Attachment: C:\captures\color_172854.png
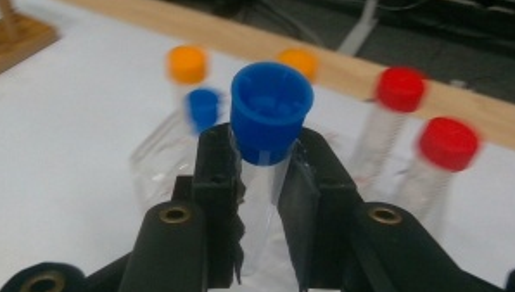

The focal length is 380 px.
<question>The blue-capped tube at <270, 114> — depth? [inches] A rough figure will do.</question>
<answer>3 inches</answer>
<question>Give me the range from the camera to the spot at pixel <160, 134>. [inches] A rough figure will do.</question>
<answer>8 inches</answer>
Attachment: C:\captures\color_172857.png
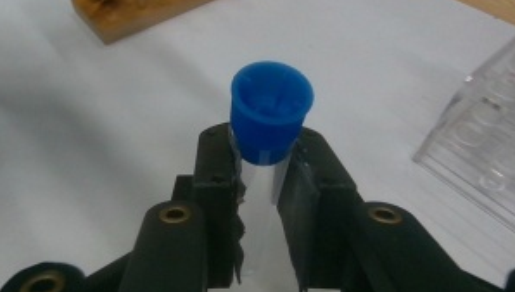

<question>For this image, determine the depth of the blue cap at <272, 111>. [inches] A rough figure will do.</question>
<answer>3 inches</answer>
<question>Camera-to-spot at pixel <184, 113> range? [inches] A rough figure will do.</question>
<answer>11 inches</answer>
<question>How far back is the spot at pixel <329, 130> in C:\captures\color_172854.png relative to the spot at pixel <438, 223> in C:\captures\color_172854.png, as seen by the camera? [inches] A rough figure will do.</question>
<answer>2 inches</answer>
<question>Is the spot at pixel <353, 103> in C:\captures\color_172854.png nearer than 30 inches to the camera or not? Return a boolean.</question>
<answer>true</answer>
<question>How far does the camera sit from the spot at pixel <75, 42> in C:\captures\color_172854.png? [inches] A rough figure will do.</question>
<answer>16 inches</answer>
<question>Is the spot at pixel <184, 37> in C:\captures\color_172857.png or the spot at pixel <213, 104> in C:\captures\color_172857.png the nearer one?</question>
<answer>the spot at pixel <213, 104> in C:\captures\color_172857.png</answer>
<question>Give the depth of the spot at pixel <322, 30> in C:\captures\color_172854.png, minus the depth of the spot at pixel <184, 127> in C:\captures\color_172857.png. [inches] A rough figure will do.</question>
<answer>55 inches</answer>
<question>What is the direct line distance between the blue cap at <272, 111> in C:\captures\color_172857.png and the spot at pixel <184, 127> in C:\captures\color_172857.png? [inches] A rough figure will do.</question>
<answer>8 inches</answer>
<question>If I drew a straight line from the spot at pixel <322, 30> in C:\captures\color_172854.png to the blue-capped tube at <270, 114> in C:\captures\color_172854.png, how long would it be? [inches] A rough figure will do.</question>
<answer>67 inches</answer>
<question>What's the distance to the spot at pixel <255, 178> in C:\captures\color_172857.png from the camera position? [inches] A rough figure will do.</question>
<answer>3 inches</answer>
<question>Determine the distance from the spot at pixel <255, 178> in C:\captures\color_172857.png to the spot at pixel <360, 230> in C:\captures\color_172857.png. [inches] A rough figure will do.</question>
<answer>1 inch</answer>
